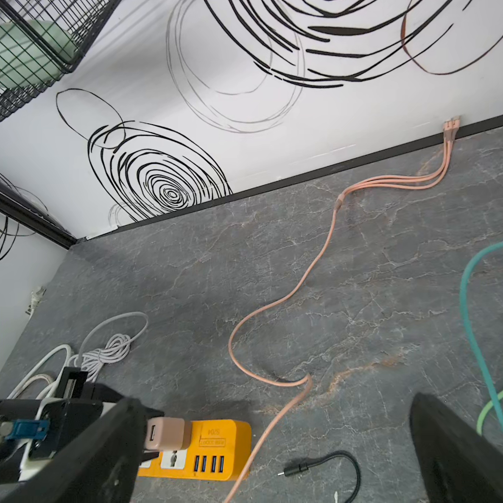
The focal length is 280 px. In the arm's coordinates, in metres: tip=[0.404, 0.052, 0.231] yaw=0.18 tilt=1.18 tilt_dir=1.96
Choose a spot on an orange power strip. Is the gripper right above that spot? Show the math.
Orange power strip: at (216, 454)
Where the gripper would land: (385, 455)
Offset right in the picture ≈ -0.162 m
Offset up in the picture ≈ 0.006 m
Picture right, in the arm's axes = (cos(yaw), sin(yaw)) = (cos(0.18), sin(0.18)) = (0.984, 0.179)
Picture up, in the arm's axes = (-sin(yaw), cos(yaw)) = (-0.179, 0.984)
Move = offset right · picture right + offset up · picture up = -0.162 · (0.984, 0.179) + 0.006 · (-0.179, 0.984) = (-0.160, -0.023) m
Target = tip + move = (0.404, 0.052) + (-0.160, -0.023) = (0.244, 0.029) m
Distance to move = √((-0.160)² + (-0.023)²) = 0.162 m
Lined up (within 0.02 m)? 0.162 ≥ 0.02, so no
